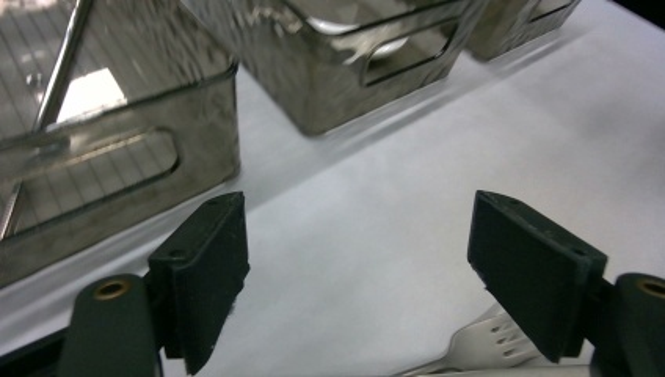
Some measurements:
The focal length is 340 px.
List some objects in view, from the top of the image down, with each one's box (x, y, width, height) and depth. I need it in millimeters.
gray transparent plastic basket: [184, 0, 301, 135]; 179 mm
gray transparent plastic basket: [0, 0, 240, 287]; 180 mm
gray transparent plastic basket: [467, 0, 113, 60]; 280 mm
metal utensil: [0, 0, 93, 240]; 214 mm
metal utensil: [398, 305, 142, 70]; 174 mm

